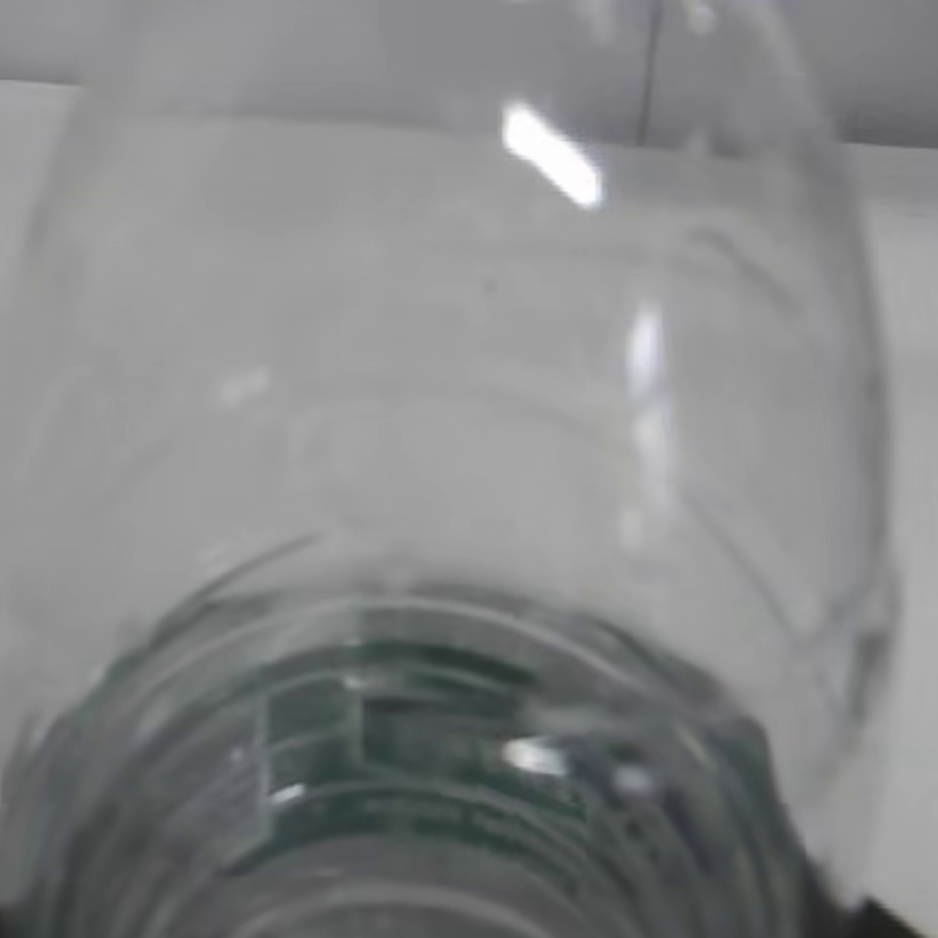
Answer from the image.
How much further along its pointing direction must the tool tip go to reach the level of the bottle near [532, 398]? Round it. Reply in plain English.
Counting only the direction the gripper points, the bottle is ahead of the jaw tips by 20 cm.
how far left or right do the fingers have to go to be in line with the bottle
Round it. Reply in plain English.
For the fingers to line up with the bottle, the hand should shift 4 cm to the right.
